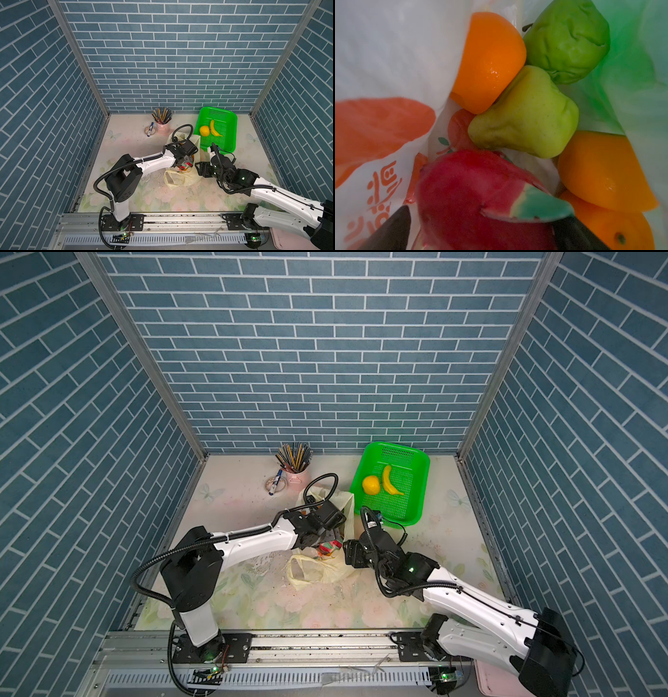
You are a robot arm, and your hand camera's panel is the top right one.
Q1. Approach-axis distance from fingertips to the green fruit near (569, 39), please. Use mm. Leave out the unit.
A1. 63

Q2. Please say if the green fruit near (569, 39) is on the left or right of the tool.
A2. right

